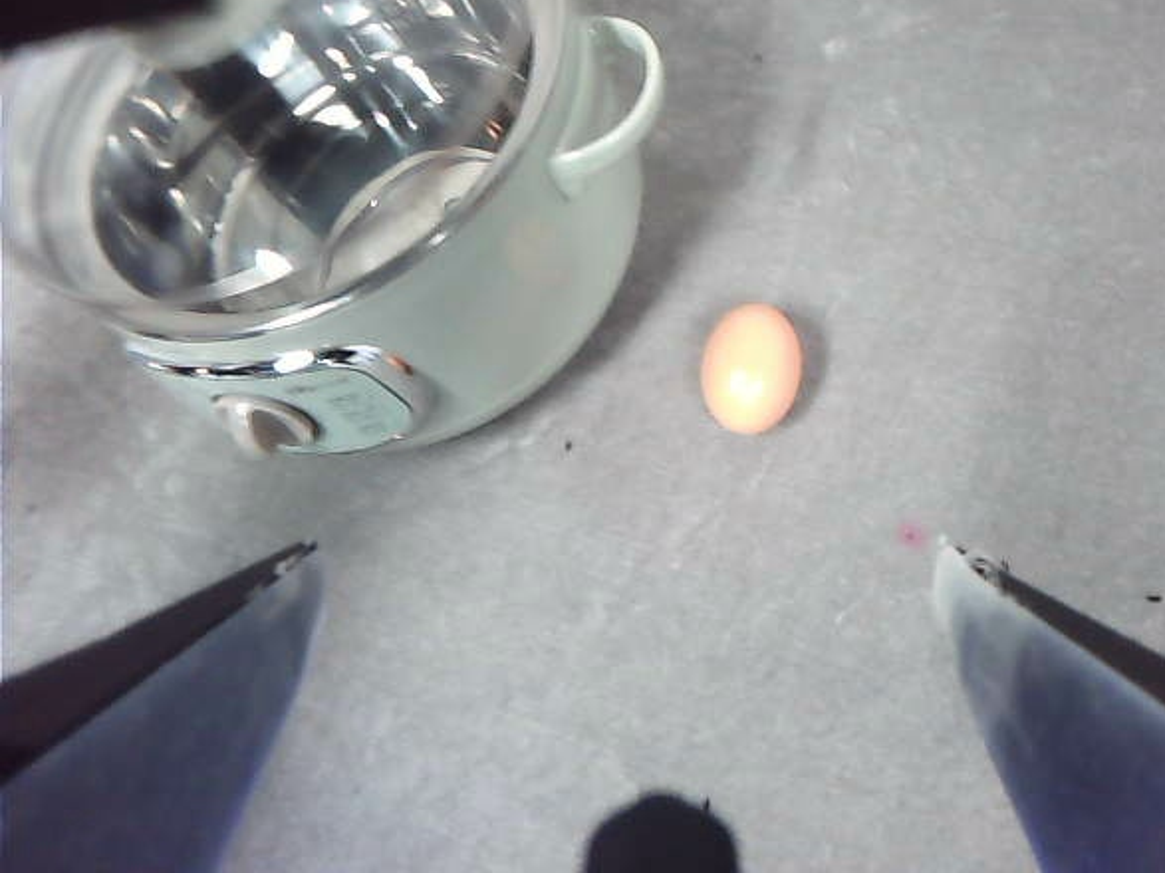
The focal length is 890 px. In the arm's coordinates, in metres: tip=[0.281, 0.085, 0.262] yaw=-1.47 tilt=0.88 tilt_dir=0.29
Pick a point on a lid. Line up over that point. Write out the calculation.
Lid: at (213, 173)
Where the gripper would land: (784, 754)
Offset right in the picture ≈ -0.253 m
Offset up in the picture ≈ 0.258 m
Picture right, in the arm's axes = (cos(yaw), sin(yaw)) = (cos(-1.47), sin(-1.47)) = (0.101, -0.995)
Picture up, in the arm's axes = (-sin(yaw), cos(yaw)) = (0.995, 0.101)
Move = offset right × picture right + offset up × picture up = -0.253 × (0.101, -0.995) + 0.258 × (0.995, 0.101) = (0.231, 0.278) m
Goal = tip + move = (0.281, 0.085) + (0.231, 0.278) = (0.512, 0.363) m
Distance to move = √(0.231² + 0.278²) = 0.361 m
Lined up before moving (within 0.02 m)? 0.361 ≥ 0.02, so no
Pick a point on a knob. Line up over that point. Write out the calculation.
Knob: at (262, 425)
Where the gripper would land: (784, 754)
Offset right in the picture ≈ -0.189 m
Offset up in the picture ≈ 0.113 m
Picture right, in the arm's axes = (cos(yaw), sin(yaw)) = (cos(-1.47), sin(-1.47)) = (0.101, -0.995)
Picture up, in the arm's axes = (-sin(yaw), cos(yaw)) = (0.995, 0.101)
Move = offset right × picture right + offset up × picture up = -0.189 × (0.101, -0.995) + 0.113 × (0.995, 0.101) = (0.093, 0.199) m
Goal = tip + move = (0.281, 0.085) + (0.093, 0.199) = (0.374, 0.284) m
Distance to move = √(0.093² + 0.199²) = 0.220 m
Lined up before moving (within 0.02 m)? 0.220 ≥ 0.02, so no
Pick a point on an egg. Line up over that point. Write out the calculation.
Egg: at (751, 358)
Where the gripper would land: (784, 754)
Offset right in the picture ≈ -0.001 m
Offset up in the picture ≈ 0.149 m
Picture right, in the arm's axes = (cos(yaw), sin(yaw)) = (cos(-1.47), sin(-1.47)) = (0.101, -0.995)
Picture up, in the arm's axes = (-sin(yaw), cos(yaw)) = (0.995, 0.101)
Move = offset right × picture right + offset up × picture up = -0.001 × (0.101, -0.995) + 0.149 × (0.995, 0.101) = (0.148, 0.016) m
Goal = tip + move = (0.281, 0.085) + (0.148, 0.016) = (0.429, 0.101) m
Distance to move = √(0.148² + 0.016²) = 0.149 m
Lined up before moving (within 0.02 m)? 0.149 ≥ 0.02, so no
